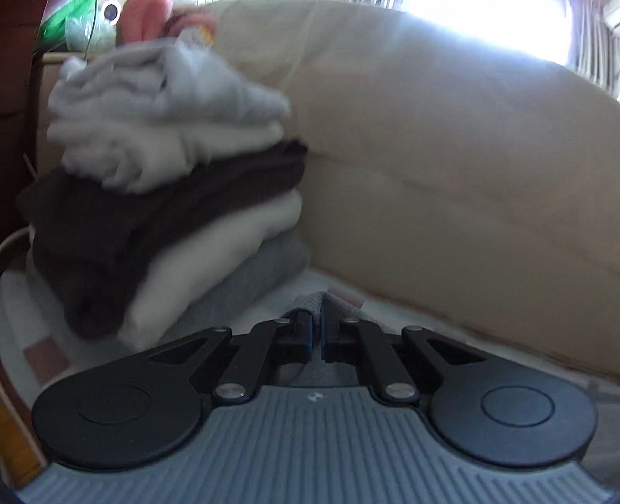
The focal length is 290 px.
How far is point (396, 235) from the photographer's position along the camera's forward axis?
1.608 feet

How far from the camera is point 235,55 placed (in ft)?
1.551

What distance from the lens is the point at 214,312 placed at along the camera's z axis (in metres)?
0.330

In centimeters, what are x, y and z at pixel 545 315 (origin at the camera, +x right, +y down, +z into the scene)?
(45.3, 11.6, 41.9)

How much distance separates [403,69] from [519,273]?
410 mm

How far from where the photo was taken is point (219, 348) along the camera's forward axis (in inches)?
3.38

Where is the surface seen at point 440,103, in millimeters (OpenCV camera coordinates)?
(207, -249, 392)

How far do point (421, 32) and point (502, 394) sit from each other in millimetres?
530

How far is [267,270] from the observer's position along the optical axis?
0.413 metres

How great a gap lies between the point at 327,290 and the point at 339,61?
41.0cm

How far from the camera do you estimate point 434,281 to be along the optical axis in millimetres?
488

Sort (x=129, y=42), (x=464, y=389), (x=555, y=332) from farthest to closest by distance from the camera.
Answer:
(x=555, y=332), (x=129, y=42), (x=464, y=389)

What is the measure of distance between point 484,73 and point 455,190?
0.217 metres

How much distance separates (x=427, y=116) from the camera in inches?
16.02

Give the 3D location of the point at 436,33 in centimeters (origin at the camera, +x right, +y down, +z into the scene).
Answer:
(20.9, -37.7, 34.6)

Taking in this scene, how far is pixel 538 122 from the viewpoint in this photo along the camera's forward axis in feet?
1.104

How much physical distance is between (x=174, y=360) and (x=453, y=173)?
47.0 cm

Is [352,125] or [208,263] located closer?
[208,263]

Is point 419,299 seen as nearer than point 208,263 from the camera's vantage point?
No

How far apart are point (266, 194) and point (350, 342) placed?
309 mm

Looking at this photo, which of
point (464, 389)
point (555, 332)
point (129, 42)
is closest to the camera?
point (464, 389)

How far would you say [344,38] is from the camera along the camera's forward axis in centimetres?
40.7

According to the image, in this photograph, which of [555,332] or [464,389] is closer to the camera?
[464,389]
